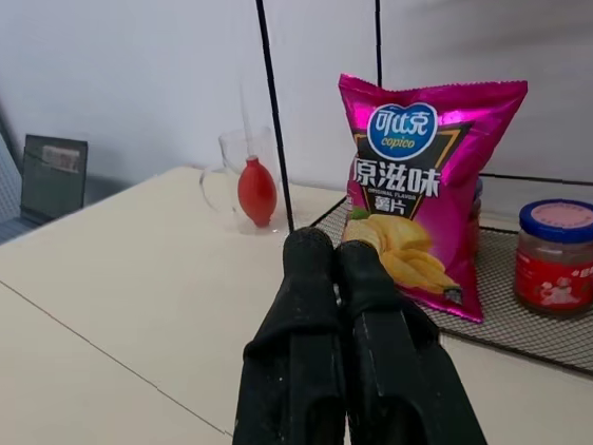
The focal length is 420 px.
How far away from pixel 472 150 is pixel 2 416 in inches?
16.10

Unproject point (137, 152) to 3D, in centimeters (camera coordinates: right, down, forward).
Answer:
(-36.2, -16.0, 94.0)

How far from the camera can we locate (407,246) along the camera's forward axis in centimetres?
33.0

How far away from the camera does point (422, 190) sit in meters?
0.312

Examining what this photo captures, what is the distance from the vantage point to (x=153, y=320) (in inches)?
15.68

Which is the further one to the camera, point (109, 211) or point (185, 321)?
point (109, 211)

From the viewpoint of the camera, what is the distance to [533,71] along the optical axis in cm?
43.8

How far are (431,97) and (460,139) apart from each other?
0.140 ft

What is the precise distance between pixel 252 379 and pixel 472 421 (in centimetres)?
3.3

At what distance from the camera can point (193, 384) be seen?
0.319 meters

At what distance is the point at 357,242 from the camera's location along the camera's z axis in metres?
0.101

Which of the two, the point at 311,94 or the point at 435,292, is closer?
the point at 435,292

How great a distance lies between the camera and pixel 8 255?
57.5cm

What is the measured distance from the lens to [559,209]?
330 mm

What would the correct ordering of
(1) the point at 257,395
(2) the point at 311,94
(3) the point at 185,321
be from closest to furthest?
(1) the point at 257,395, (3) the point at 185,321, (2) the point at 311,94

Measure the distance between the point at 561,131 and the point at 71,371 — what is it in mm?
534

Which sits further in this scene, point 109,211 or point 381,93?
point 109,211

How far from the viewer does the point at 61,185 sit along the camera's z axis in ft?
3.244

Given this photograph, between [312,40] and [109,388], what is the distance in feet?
1.579

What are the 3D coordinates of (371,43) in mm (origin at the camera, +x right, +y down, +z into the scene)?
(93, -222, 518)

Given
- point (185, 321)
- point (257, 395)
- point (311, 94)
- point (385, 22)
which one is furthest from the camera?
point (311, 94)

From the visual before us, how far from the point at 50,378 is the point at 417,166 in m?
0.348

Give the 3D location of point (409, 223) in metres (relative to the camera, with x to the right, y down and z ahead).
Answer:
(0.088, 0.001, 0.323)
